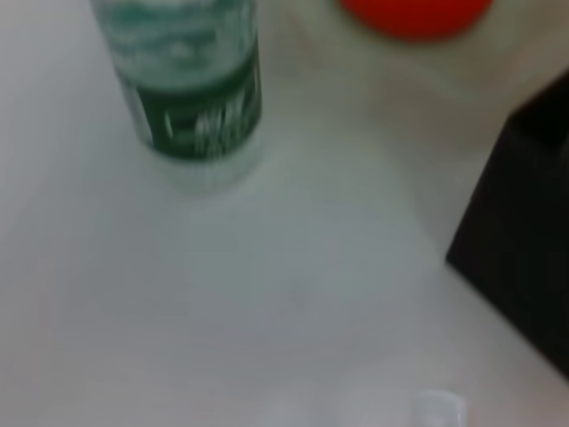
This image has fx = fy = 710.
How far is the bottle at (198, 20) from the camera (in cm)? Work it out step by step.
True size ≈ 5.7 cm
Edge pixels: (98, 26), (255, 17)
Apparent size = √((255 − 98)² + (26 − 17)²) = 157 px
Distance = focal length × true size / apparent size = 710 × 5.7 / 157 = 25.8 cm
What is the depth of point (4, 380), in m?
0.295
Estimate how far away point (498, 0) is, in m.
0.383
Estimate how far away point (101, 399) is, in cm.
29.0
